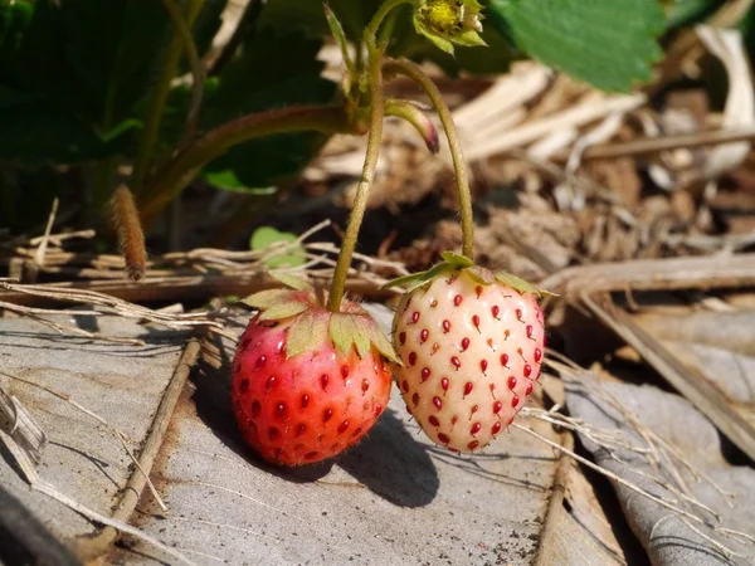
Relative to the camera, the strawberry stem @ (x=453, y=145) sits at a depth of 253mm.
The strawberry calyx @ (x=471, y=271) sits 250mm from the camera.
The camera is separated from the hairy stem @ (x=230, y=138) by 284mm.
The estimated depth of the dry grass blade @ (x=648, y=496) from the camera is 271mm.
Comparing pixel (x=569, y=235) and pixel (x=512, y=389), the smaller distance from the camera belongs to pixel (x=512, y=389).
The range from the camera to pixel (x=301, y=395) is 245mm.
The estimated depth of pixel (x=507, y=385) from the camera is 249mm.
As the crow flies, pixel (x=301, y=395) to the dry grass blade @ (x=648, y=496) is 65mm.
